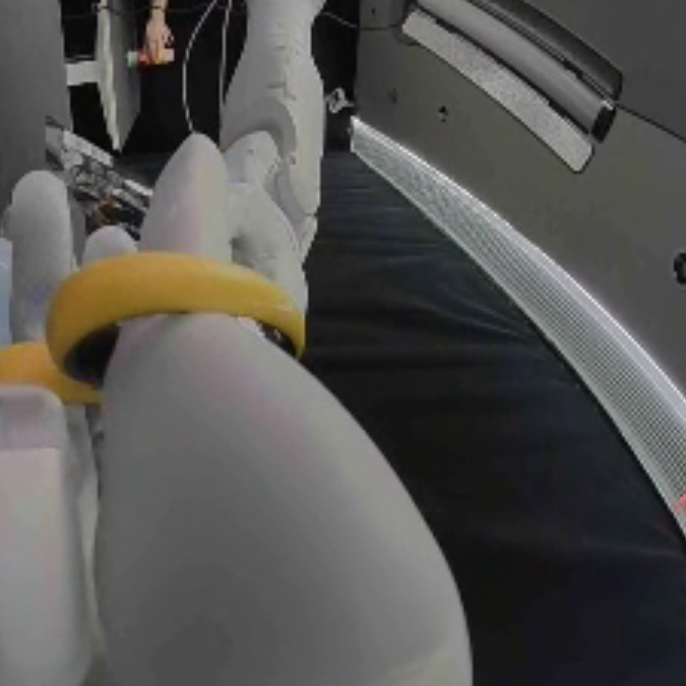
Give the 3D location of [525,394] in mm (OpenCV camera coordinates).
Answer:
(648, 136, 1430)

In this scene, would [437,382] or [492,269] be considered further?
[492,269]

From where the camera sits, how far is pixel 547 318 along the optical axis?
167.8cm

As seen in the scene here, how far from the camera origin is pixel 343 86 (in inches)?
114.38

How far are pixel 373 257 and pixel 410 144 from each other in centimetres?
90.0

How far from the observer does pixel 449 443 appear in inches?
46.96

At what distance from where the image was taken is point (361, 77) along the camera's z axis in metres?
2.842

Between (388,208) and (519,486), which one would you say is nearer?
(519,486)

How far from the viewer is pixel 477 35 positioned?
1.984 ft

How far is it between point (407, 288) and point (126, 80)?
1.488 m

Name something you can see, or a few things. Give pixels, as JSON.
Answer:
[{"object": "yellow scissor handles", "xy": [175, 288]}]

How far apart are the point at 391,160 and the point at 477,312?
1.231m

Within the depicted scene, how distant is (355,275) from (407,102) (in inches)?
48.06

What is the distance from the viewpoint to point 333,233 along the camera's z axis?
6.583ft

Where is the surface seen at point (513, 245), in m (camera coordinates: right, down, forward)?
(0.776, -0.336, 1.825)

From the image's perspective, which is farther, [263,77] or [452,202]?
[452,202]

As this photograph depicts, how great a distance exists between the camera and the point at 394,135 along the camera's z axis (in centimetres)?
259.8

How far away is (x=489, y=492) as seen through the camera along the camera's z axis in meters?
1.094
